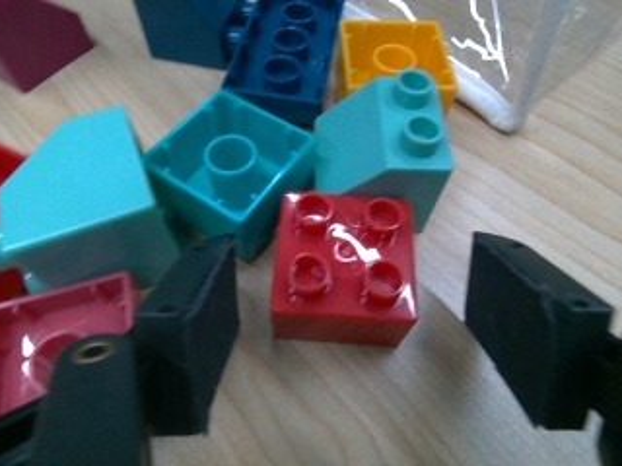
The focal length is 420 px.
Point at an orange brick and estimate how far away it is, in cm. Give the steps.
Location: (393, 59)
Endpoints: (338, 60), (452, 68)
Apparent size = sqrt((452 - 338)**2 + (68 - 60)**2) = 114 px
Real size ~ 3.4 cm
Distance from the camera = focal length * real size / apparent size = 420 * 3.4 / 114 = 12.5 cm
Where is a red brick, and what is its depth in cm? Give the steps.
Location: (346, 268)
Endpoints: (341, 342), (351, 196)
Apparent size = sqrt((351 - 341)**2 + (342 - 196)**2) = 146 px
Real size ~ 3.5 cm
Distance from the camera = focal length * real size / apparent size = 420 * 3.5 / 146 = 10.1 cm
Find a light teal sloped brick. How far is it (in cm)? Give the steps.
Location: (383, 140)
Endpoints: (365, 193), (417, 70)
Apparent size = sqrt((417 - 365)**2 + (193 - 70)**2) = 134 px
Real size ~ 3.4 cm
Distance from the camera = focal length * real size / apparent size = 420 * 3.4 / 134 = 10.7 cm
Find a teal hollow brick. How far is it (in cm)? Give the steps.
Location: (230, 179)
Endpoints: (188, 222), (269, 115)
Apparent size = sqrt((269 - 188)**2 + (222 - 115)**2) = 134 px
Real size ~ 3.5 cm
Distance from the camera = focal length * real size / apparent size = 420 * 3.5 / 134 = 11.0 cm
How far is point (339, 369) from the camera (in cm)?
10.1
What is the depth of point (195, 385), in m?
0.061
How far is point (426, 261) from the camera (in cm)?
11.7
